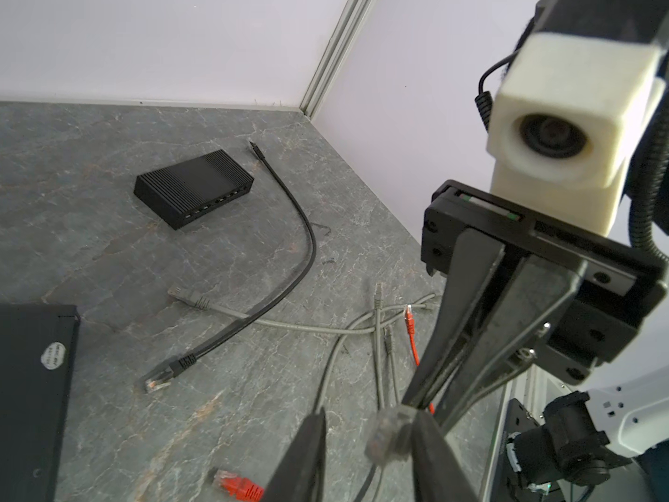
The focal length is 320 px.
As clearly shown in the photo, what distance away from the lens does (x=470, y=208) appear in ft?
0.488

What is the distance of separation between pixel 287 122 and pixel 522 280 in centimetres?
67.9

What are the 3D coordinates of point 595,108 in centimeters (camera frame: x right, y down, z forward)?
(6.0, -3.1, 6.8)

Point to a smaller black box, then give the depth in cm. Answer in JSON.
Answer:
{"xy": [193, 186], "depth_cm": 42.8}

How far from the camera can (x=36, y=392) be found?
241 mm

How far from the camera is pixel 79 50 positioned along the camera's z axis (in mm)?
443

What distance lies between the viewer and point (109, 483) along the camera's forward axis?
248 millimetres

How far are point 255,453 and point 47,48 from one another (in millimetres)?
504

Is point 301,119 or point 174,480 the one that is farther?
point 301,119

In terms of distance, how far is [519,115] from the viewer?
0.267 ft

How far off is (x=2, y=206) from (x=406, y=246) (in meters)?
0.571

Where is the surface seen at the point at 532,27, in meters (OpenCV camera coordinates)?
(0.054, -0.057, 0.081)

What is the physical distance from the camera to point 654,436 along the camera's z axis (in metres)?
0.319

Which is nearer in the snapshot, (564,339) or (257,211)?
(564,339)

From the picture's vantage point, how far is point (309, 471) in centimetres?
7.4

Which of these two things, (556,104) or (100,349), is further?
(100,349)

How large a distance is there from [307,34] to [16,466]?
0.737 metres

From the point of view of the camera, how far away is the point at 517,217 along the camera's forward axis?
0.141 metres
